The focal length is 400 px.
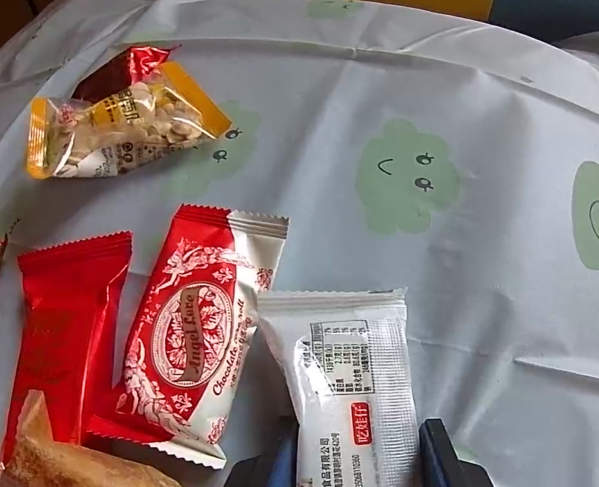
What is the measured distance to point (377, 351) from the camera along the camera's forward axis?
4.55 inches

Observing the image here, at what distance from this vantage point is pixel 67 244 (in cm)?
14.9

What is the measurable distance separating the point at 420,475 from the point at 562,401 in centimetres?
5.9

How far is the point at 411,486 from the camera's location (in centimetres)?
9.3

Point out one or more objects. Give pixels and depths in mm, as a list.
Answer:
- white packet (353, 424): 103 mm

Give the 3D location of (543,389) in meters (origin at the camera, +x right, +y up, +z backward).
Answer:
(0.083, -0.047, -0.109)

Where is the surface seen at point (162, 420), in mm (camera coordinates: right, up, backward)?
(-43, -50, -105)

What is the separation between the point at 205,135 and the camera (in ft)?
0.588

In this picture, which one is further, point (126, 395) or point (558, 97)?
point (558, 97)

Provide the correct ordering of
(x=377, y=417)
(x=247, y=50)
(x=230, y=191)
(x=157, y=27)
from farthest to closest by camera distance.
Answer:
(x=157, y=27) → (x=247, y=50) → (x=230, y=191) → (x=377, y=417)

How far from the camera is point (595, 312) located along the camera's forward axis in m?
0.121

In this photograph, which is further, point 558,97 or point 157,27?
point 157,27

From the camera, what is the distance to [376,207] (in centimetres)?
15.6

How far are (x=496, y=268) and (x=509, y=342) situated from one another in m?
0.030

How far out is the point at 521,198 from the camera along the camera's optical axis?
153mm

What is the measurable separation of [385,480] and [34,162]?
0.651 feet

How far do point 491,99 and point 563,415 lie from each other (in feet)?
0.540

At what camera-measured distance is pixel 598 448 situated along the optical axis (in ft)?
0.307
